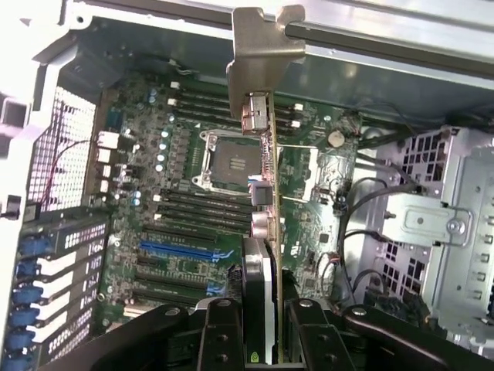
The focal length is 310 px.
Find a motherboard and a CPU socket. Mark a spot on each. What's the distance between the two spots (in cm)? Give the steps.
Motherboard: at (177, 193), depth ≈ 37.0 cm
CPU socket: at (232, 154), depth ≈ 36.9 cm
Gap across the image ≈ 8.2 cm
Depth gap = 37.0 - 36.9 = 0.1 cm
Total distance = sqrt(gap across the image^2 + depth gap^2) = sqrt(8.2^2 + 0.1^2) = 8.2 cm
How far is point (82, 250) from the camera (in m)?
0.314
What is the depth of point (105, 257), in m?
0.374
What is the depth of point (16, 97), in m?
0.380
